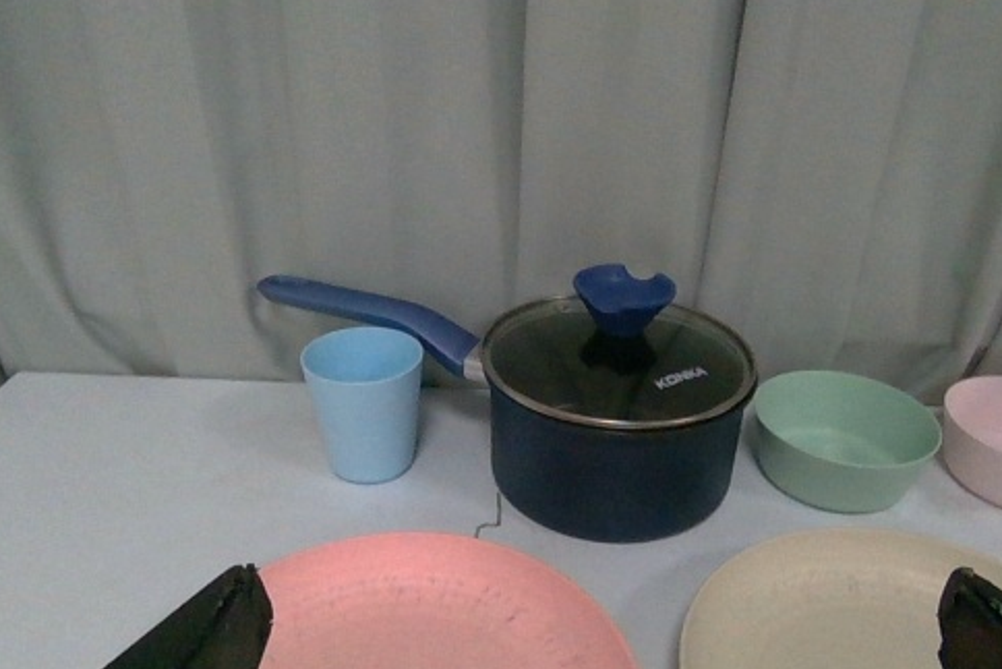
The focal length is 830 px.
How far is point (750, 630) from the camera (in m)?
0.425
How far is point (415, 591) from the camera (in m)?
0.453
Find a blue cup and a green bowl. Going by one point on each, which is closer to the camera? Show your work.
Blue cup: at (367, 429), depth ≈ 51.7 cm
Green bowl: at (839, 440), depth ≈ 59.2 cm
Comparison: 51.7 < 59.2
Answer: blue cup
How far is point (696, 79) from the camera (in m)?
0.497
